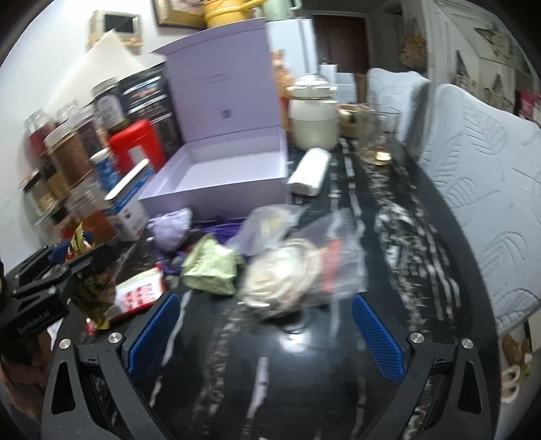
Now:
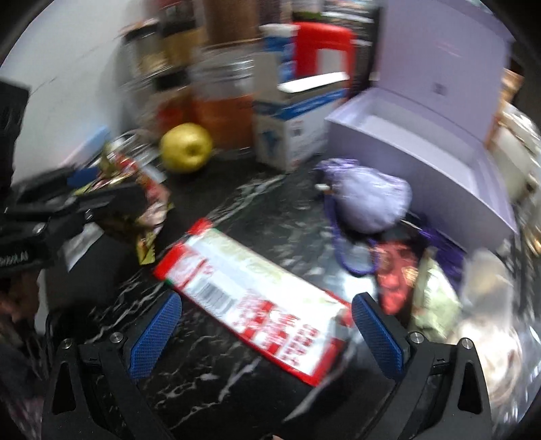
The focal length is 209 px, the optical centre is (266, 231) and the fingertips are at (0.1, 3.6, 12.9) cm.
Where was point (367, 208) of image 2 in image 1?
[165, 237]
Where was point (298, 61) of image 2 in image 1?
[120, 166]
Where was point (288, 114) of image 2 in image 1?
[117, 209]
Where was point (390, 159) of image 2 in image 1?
[176, 201]
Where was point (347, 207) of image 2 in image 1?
[158, 242]
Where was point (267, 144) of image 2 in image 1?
[119, 230]
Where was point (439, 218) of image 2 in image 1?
[228, 211]
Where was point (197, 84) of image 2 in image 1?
[74, 212]
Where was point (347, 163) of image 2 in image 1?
[155, 218]
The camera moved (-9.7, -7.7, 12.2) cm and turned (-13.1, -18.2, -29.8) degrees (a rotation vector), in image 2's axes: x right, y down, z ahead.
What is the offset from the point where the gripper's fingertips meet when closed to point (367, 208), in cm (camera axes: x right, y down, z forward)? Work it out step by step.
Match in image 1: (165, 237)
Lens distortion: too large to triangulate
Depth ≈ 14.2 cm
Right of the camera ≈ 7.5 cm
Down from the camera ≈ -1.7 cm
Offset = (right, down, depth) - fingertips = (7.5, -1.7, 14.2) - (0.1, 3.6, 12.9) = (7.4, -5.3, 1.3) cm
If I closed now, would that point be between the fingertips? no
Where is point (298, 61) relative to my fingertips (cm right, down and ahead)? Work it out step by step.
Match in image 1: (120, 166)
Lens distortion: too large to triangulate
Depth ≈ 19.0 cm
Right of the camera ≈ 4.0 cm
Down from the camera ≈ -20.7 cm
Offset = (right, down, depth) - fingertips = (4.0, -20.7, 19.0) - (0.1, 3.6, 12.9) = (3.9, -24.3, 6.1) cm
If I closed now, would that point be between the fingertips? no
